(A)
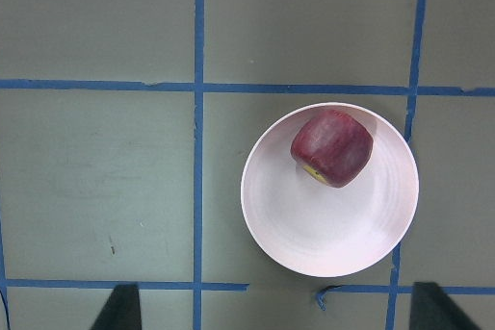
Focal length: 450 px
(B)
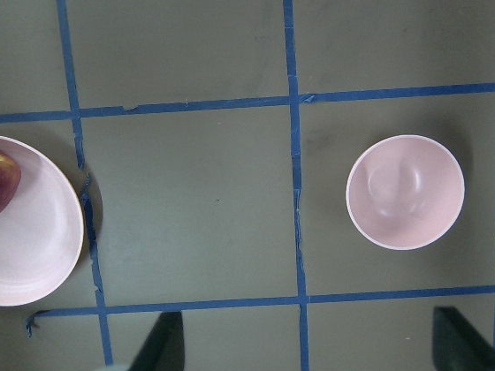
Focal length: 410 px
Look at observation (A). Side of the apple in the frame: right.
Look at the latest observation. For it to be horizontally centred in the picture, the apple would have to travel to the right.
